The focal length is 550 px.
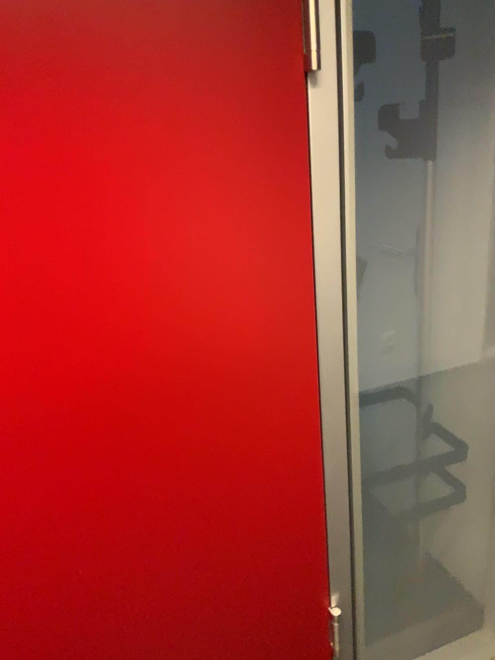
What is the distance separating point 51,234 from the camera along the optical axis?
744mm

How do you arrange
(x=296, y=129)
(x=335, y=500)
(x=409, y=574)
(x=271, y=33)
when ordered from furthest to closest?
(x=409, y=574), (x=335, y=500), (x=296, y=129), (x=271, y=33)

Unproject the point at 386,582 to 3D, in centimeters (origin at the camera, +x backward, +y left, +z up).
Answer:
(-126, -32, -60)

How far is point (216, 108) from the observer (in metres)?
0.77

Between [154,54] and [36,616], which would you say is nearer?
[154,54]

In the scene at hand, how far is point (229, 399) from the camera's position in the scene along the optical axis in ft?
3.01

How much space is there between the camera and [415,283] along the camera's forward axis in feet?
5.60

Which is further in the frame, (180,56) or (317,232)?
(317,232)

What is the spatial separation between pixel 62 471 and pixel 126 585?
26 centimetres

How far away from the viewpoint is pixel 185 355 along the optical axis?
87 cm

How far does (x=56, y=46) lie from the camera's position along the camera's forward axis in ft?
2.24

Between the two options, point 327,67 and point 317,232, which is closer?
point 327,67

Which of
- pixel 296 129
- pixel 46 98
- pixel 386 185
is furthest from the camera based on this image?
pixel 386 185

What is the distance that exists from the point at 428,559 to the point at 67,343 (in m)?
0.95

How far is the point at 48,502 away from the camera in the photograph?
0.86m

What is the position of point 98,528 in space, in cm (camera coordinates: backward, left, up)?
(-90, 24, -34)

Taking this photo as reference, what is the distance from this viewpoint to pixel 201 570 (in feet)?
3.28

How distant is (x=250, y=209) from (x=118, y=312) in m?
0.25

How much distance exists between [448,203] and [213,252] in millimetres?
831

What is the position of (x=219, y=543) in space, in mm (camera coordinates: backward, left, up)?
(-998, 50, -404)

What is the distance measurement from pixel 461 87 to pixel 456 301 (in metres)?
0.52

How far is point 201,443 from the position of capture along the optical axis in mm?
923

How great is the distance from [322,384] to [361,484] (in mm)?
1306
